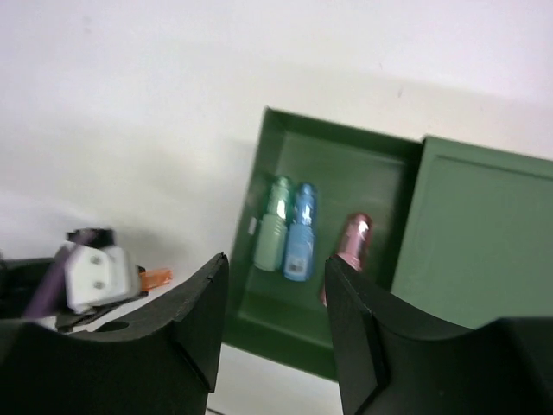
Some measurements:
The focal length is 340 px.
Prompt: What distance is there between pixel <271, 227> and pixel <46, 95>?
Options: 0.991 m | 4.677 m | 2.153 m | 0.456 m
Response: 0.456 m

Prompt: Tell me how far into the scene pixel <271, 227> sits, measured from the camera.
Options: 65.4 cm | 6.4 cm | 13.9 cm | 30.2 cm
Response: 30.2 cm

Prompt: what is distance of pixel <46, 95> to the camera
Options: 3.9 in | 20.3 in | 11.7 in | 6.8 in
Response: 20.3 in

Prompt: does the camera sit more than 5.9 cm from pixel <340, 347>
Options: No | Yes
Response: Yes

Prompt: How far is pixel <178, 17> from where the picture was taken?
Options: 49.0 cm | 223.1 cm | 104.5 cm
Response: 49.0 cm

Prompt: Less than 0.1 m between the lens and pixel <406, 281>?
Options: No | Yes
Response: No

